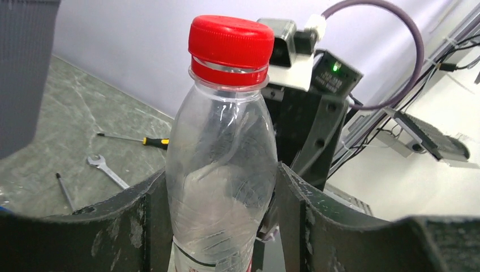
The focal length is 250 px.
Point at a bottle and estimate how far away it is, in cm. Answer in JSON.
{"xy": [223, 153], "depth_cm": 10.6}
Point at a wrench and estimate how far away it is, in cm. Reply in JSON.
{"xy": [108, 170], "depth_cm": 49.1}
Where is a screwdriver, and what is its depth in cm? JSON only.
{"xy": [133, 140], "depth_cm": 59.2}
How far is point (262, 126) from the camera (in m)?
0.11
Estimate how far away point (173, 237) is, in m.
0.13
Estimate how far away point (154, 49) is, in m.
0.70
